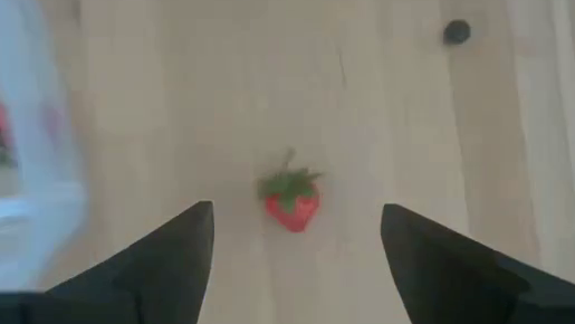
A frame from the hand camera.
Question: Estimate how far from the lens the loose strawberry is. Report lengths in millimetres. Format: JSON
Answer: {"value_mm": 227}

